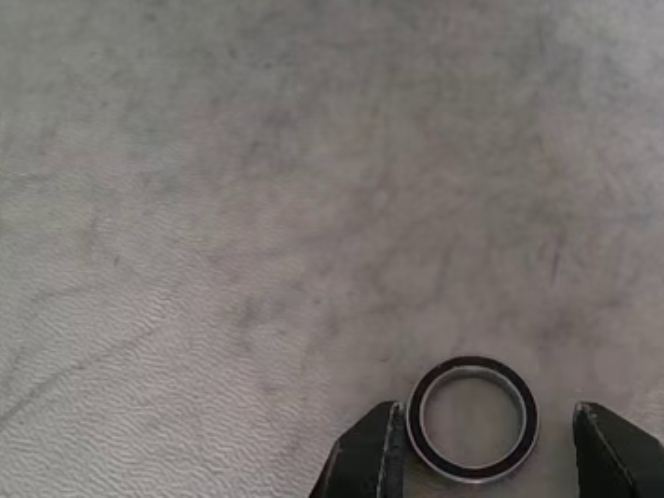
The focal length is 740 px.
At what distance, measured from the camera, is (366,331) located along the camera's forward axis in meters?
0.119

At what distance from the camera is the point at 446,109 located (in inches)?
5.60

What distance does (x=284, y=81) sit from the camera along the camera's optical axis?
14.9 centimetres

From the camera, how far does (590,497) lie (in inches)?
3.30

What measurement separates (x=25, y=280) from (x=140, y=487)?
0.141 ft

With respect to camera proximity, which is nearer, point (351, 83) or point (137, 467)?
point (137, 467)

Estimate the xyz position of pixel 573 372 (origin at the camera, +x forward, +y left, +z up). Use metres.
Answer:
(0.112, -0.038, -0.019)

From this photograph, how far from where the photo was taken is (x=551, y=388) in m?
0.111

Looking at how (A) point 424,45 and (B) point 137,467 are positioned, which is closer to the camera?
(B) point 137,467

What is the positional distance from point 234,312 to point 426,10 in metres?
0.077

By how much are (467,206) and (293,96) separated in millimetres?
41

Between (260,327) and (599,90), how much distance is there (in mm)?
80

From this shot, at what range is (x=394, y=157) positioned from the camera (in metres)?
0.137

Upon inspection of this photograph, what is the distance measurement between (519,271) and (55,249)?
0.262 ft

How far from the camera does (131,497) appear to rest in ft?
0.357

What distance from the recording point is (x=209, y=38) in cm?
15.6

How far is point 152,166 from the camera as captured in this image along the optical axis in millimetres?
140

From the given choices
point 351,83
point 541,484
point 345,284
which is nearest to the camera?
point 541,484

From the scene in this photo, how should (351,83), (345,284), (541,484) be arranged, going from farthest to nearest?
(351,83)
(345,284)
(541,484)

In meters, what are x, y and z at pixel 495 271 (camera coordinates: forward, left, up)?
(0.123, -0.028, -0.004)

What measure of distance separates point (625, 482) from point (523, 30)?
10.4 cm

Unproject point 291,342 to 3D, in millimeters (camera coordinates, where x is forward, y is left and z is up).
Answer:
(119, 6, -15)

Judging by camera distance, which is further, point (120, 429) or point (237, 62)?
point (237, 62)
